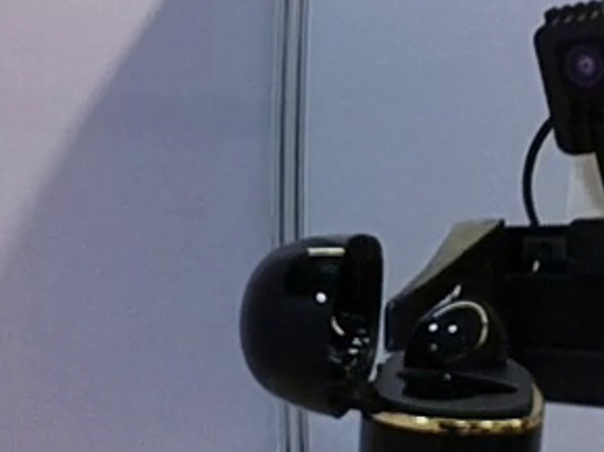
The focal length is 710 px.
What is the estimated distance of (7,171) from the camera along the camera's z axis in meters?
0.63

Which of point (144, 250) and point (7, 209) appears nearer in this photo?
point (7, 209)

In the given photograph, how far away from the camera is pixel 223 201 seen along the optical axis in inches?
34.59

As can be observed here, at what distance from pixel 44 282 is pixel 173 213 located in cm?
18.7

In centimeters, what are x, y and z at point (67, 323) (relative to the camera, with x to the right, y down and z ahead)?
(-24.1, 10.0, 70.0)

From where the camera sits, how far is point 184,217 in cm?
82.6

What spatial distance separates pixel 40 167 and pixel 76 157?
0.145 feet

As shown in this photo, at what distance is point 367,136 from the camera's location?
2.920 feet

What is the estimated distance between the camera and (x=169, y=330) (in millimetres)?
818

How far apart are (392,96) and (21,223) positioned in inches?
18.25

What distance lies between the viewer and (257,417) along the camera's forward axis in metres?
0.95

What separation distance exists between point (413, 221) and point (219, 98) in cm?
28.0

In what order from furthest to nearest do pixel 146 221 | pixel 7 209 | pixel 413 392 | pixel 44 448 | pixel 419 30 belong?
pixel 419 30
pixel 146 221
pixel 44 448
pixel 7 209
pixel 413 392

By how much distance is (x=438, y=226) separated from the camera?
0.84 metres

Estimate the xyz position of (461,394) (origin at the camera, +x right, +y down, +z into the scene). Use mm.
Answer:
(18, 20, 80)

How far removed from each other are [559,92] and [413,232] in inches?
24.92

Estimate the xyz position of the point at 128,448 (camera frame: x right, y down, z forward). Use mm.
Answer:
(-203, 251, 772)

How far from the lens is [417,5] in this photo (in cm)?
82.7

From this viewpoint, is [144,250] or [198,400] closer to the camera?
[144,250]

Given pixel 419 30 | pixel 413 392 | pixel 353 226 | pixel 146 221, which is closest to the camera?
pixel 413 392

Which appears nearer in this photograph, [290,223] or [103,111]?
[103,111]

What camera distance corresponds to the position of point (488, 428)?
73 millimetres

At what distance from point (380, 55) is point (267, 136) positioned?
0.18 m
